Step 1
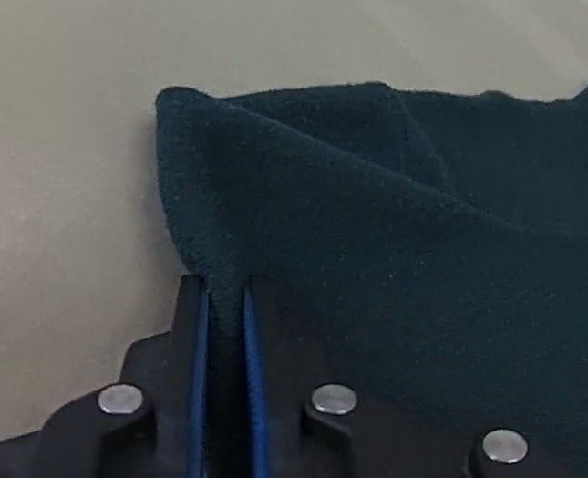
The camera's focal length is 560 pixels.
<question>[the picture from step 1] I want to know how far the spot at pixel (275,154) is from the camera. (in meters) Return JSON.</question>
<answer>{"answer_m": 0.152}</answer>
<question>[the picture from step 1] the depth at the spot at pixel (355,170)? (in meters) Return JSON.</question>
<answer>{"answer_m": 0.158}</answer>
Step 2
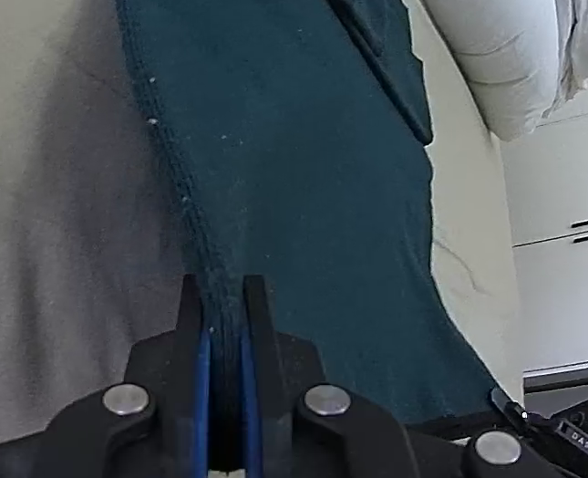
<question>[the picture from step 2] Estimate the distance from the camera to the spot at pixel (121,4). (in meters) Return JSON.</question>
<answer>{"answer_m": 0.193}</answer>
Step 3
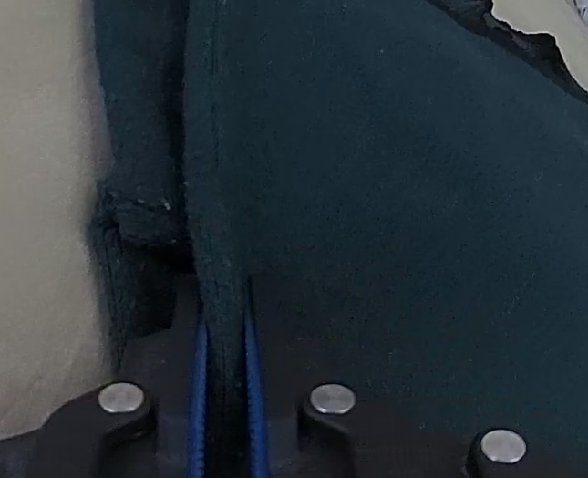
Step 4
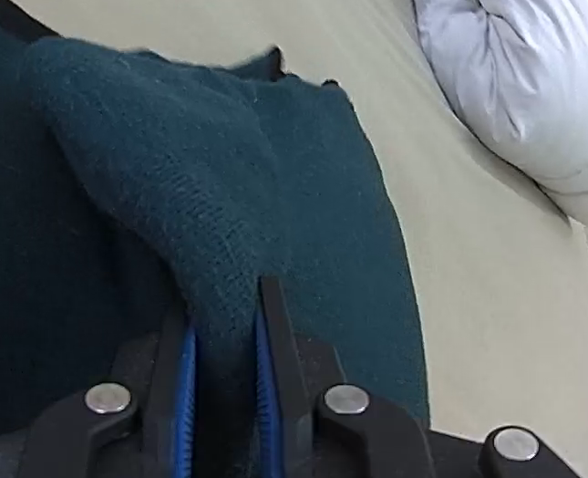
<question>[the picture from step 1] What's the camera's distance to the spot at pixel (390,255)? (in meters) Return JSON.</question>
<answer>{"answer_m": 0.152}</answer>
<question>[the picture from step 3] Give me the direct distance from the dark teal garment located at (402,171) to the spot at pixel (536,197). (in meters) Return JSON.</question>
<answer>{"answer_m": 0.093}</answer>
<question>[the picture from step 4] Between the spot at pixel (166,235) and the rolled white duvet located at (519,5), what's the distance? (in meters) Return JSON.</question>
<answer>{"answer_m": 0.577}</answer>
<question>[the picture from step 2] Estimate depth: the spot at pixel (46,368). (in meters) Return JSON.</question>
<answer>{"answer_m": 0.151}</answer>
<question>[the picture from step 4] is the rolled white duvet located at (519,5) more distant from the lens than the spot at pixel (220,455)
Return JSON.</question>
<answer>{"answer": true}</answer>
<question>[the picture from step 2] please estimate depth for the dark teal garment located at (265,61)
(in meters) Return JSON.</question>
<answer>{"answer_m": 0.287}</answer>
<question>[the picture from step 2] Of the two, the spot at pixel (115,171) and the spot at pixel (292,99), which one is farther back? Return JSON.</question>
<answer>{"answer": "spot at pixel (292,99)"}</answer>
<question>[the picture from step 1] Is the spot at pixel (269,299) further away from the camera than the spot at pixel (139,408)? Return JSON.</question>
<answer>{"answer": true}</answer>
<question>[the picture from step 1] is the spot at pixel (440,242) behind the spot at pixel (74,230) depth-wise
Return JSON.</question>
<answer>{"answer": true}</answer>
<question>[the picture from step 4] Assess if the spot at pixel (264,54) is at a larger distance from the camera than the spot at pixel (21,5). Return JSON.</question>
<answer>{"answer": true}</answer>
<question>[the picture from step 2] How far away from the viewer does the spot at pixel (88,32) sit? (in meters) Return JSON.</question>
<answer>{"answer_m": 0.181}</answer>
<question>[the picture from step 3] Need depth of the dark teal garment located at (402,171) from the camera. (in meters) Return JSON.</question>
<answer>{"answer_m": 0.192}</answer>
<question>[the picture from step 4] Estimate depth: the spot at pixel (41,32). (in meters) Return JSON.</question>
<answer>{"answer_m": 0.193}</answer>
